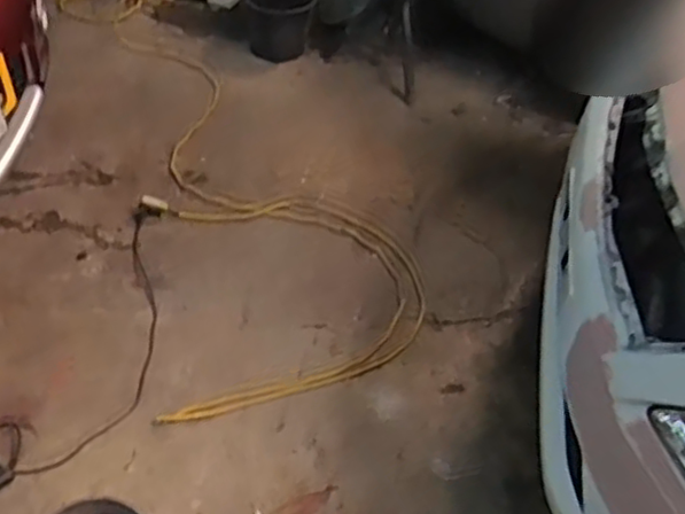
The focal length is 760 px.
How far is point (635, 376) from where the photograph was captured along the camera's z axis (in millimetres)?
1166

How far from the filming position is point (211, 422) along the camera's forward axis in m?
1.829

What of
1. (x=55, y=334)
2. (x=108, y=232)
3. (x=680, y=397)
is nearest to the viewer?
(x=680, y=397)

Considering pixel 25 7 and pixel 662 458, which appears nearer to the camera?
pixel 662 458

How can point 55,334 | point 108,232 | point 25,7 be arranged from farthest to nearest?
point 108,232
point 55,334
point 25,7

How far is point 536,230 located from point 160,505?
1.451 meters

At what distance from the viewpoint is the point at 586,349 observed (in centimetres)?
128.8

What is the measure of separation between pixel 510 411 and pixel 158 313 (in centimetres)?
96.9

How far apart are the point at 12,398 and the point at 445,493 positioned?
3.626 ft

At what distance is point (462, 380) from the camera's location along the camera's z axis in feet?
6.607

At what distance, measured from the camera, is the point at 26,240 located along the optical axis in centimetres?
220.0

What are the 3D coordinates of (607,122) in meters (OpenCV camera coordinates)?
(0.581, -0.295, 1.700)

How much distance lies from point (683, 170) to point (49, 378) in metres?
1.555

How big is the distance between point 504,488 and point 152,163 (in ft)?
4.969

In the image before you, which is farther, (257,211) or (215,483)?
(257,211)

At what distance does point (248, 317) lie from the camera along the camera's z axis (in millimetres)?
2117

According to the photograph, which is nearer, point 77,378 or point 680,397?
point 680,397

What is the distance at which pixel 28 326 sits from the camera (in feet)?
6.596

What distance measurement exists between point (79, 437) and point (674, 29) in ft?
5.141

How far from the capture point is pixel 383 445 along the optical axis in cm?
189.9

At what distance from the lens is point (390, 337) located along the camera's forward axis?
2.081 metres

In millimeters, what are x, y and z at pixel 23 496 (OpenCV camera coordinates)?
(-725, 544, 1677)

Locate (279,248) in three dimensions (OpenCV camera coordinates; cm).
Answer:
(-19.2, -2.5, 227.9)
